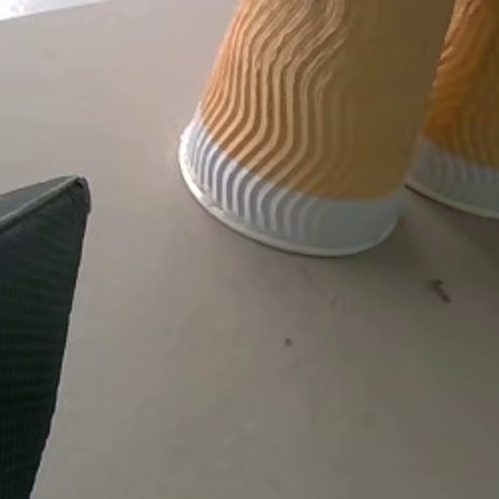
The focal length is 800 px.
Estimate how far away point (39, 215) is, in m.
0.085
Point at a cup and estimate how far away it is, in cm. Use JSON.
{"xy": [299, 139], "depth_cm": 21.0}
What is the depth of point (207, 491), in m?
0.146
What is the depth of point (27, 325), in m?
0.080
